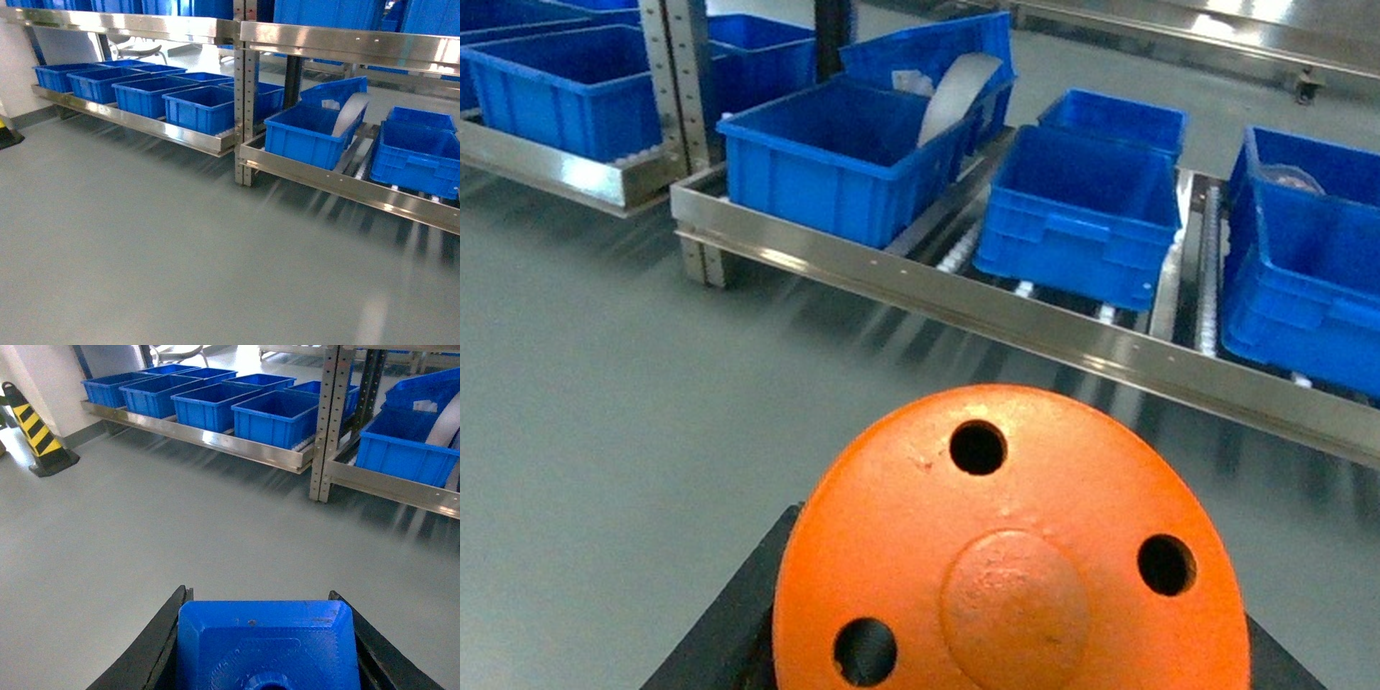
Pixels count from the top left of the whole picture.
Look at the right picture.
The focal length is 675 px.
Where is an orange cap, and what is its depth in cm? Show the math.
Pixel: (1010, 576)
Opposite edges: (785, 557), (1228, 557)
Apparent span = 1228 - 785 = 443 px
Real span ≈ 4.5 cm
Distance = focal length · real span / apparent span = 675 · 4.5 / 443 = 6.9 cm
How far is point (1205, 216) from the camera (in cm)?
167.4
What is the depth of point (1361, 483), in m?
1.37
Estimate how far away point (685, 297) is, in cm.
166.0
